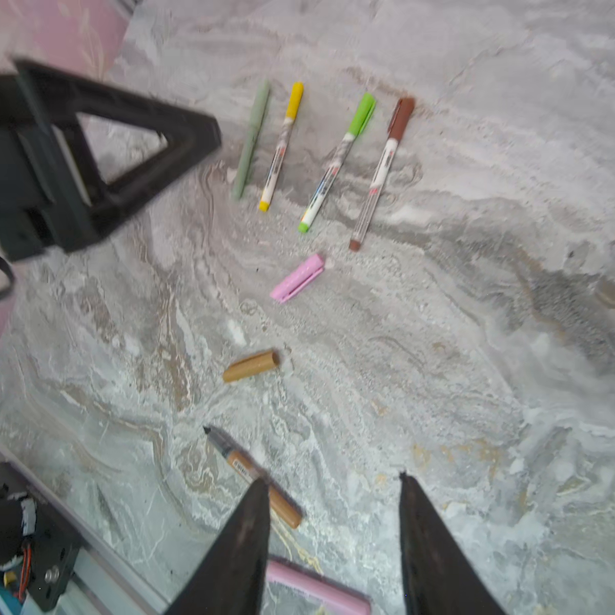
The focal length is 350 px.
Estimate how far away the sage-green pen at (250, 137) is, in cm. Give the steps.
Real size ≈ 14.0 cm
Edges: (235, 197), (266, 80)
Size in pixels = √((266 - 235)² + (197 - 80)²) = 121 px
Distance = focal length · real size / size in pixels = 350 · 14.0 / 121 = 40.5 cm
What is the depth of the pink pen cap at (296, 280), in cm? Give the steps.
Real size ≈ 5.7 cm
Edges: (275, 300), (321, 258)
Size in pixels = √((321 - 275)² + (300 - 258)²) = 62 px
Distance = focal length · real size / size in pixels = 350 · 5.7 / 62 = 32.2 cm
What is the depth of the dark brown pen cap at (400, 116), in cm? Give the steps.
Real size ≈ 3.9 cm
Edges: (392, 138), (408, 97)
Size in pixels = √((408 - 392)² + (138 - 97)²) = 44 px
Distance = focal length · real size / size in pixels = 350 · 3.9 / 44 = 31.0 cm
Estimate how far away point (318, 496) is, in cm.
26.9
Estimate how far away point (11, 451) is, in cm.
45.6
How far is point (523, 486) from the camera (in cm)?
21.7
